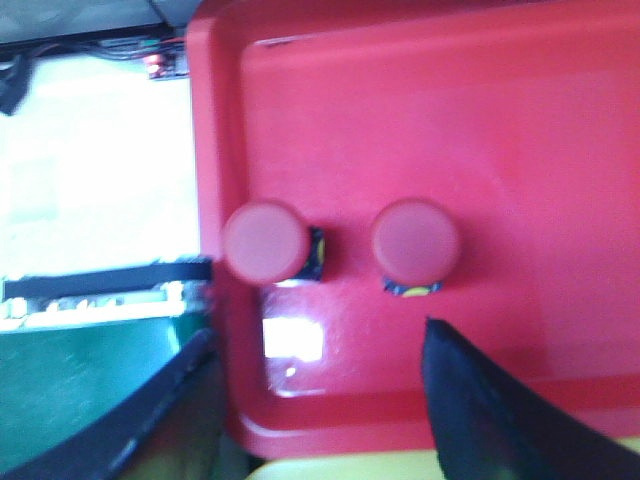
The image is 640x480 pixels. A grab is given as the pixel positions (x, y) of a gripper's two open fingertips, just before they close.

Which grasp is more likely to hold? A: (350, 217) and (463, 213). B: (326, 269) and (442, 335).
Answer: A

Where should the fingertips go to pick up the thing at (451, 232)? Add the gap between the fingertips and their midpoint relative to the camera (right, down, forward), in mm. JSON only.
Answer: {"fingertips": [[351, 222], [469, 281]], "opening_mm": 61, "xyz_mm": [43, 11, 231]}

